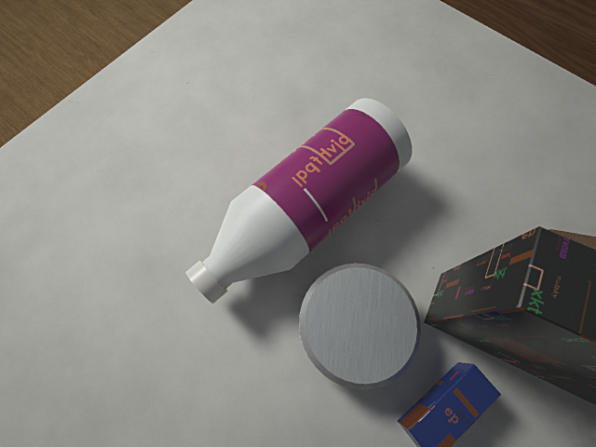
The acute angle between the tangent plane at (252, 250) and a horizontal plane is 39 degrees.
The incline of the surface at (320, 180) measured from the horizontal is 13 degrees.
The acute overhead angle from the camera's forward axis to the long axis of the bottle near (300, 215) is 48 degrees.
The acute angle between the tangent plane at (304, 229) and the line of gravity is 43 degrees.
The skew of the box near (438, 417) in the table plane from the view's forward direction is 52 degrees.
